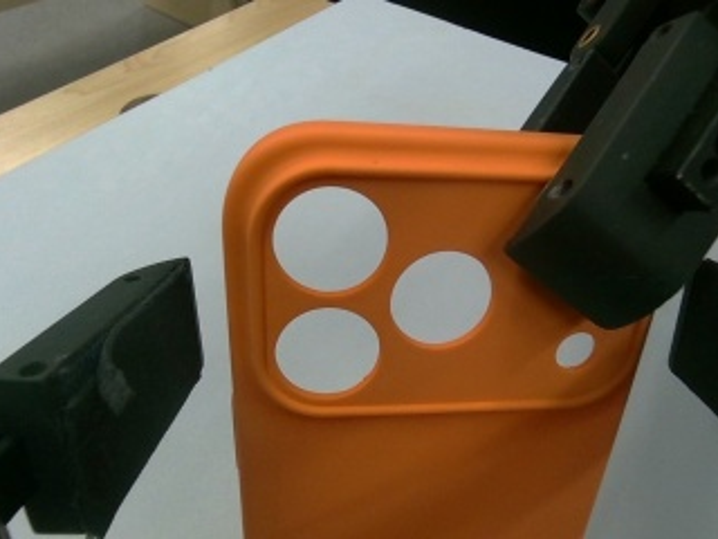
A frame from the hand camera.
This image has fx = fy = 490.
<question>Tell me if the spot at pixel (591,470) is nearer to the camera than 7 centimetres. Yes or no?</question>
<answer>no</answer>
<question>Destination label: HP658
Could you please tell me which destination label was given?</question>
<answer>It's HP658.</answer>
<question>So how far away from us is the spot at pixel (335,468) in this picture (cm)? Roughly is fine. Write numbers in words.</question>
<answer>nine centimetres</answer>
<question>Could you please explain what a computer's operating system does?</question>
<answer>It manages the computer's hardware and lets other programs run on it.</answer>
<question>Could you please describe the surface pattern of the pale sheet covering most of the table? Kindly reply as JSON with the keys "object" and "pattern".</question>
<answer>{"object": "pale sheet", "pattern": "plain"}</answer>
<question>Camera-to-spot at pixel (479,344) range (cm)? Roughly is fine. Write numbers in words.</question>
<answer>eight centimetres</answer>
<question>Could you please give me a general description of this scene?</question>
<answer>An orange phone case with several round cutouts is in view above a pale, plain surface. Dark gripper parts appear on the left and right, and one on the right overlaps the case's upper corner. A strip of light wood is visible at the upper left.</answer>
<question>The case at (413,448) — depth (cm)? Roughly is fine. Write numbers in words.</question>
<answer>nine centimetres</answer>
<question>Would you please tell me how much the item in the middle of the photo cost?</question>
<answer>Sorry, the photo can't show that.</answer>
